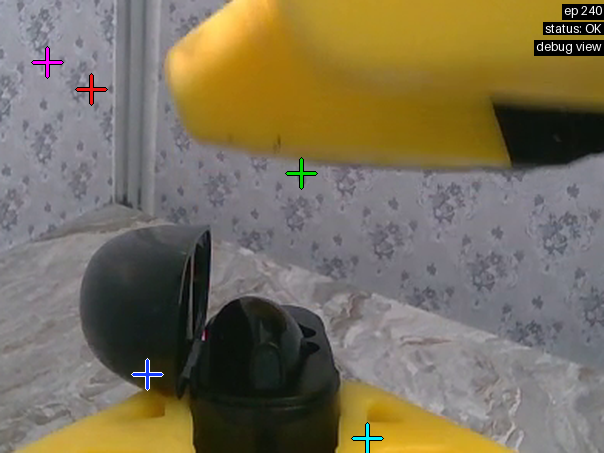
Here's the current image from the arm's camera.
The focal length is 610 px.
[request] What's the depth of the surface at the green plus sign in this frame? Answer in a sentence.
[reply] I'd estimate 0.738 meters.
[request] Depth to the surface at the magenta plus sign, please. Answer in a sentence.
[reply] Its depth is about 0.650 meters.
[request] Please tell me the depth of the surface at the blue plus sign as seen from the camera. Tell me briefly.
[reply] Maybe 0.076 meters.
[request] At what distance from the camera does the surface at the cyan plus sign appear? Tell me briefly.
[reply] 0.073 meters from the camera.
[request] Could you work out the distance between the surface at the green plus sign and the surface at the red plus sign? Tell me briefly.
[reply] About 0.281 meters.
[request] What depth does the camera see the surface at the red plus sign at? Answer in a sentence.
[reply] It's about 0.729 meters away.
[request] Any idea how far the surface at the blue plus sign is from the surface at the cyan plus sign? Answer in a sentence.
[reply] It's about 0.028 meters.
